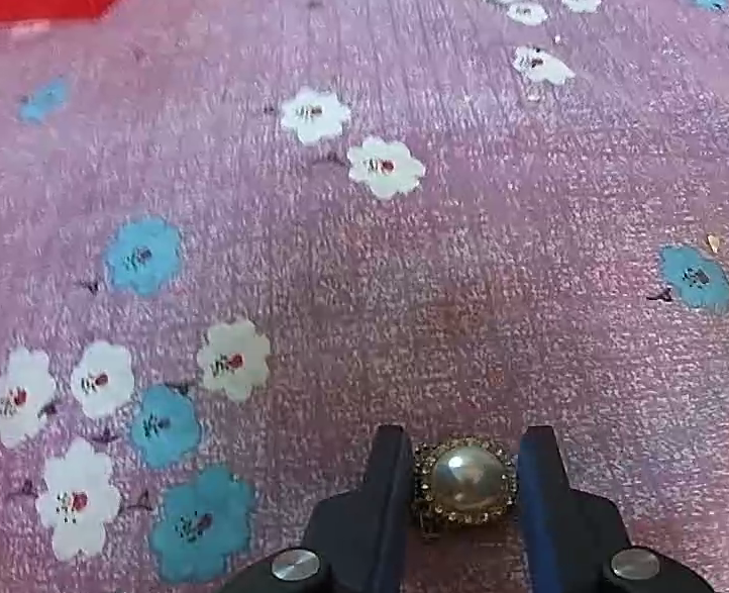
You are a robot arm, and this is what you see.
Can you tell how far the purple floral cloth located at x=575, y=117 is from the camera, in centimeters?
Around 18.9 cm
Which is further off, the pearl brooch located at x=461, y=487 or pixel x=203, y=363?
Pixel x=203, y=363
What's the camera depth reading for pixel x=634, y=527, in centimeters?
Around 11.6 cm
